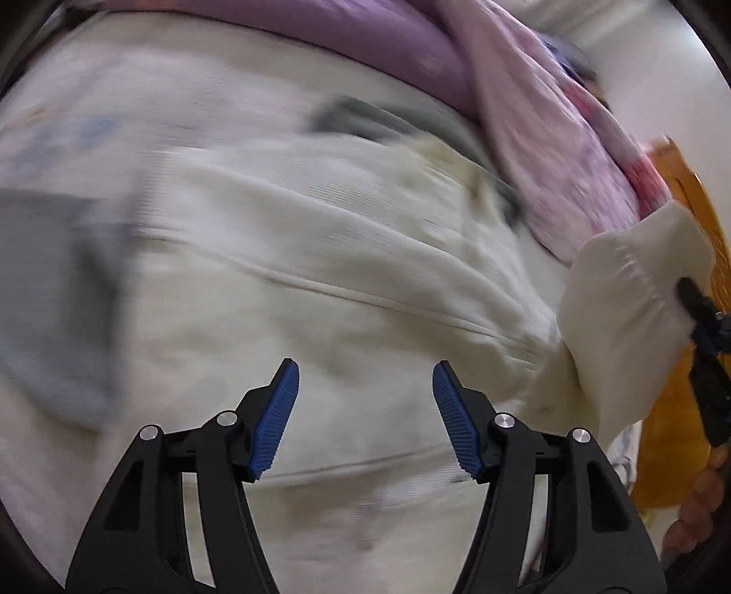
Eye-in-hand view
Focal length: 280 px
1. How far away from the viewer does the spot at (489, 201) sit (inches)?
11.2 inches
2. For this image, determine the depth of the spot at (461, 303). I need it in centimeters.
23.7 centimeters
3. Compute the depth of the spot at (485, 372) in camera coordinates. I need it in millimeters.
244 millimeters
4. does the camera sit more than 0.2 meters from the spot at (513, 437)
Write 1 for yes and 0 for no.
0
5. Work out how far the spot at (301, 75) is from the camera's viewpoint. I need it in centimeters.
22.5 centimeters
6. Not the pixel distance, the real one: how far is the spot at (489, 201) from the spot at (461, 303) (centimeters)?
13.5 centimeters
